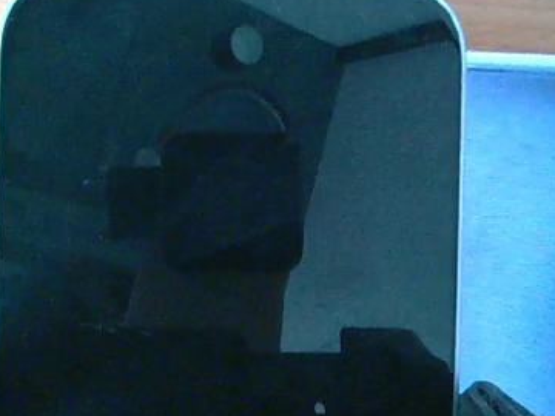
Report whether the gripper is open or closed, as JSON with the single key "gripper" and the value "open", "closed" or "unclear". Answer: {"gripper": "unclear"}
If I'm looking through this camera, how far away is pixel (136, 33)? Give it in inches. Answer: ~3.3 inches
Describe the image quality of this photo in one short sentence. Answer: The photo is grainy and rather soft, with a dim foreground and little fine detail.
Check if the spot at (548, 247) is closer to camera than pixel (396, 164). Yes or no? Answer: No
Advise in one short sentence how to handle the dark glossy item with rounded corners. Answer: Hold it gently by its edges so the shiny surface isn't scratched or smudged.
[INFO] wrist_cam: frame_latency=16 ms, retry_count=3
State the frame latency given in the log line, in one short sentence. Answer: The frame latency is 16 ms.
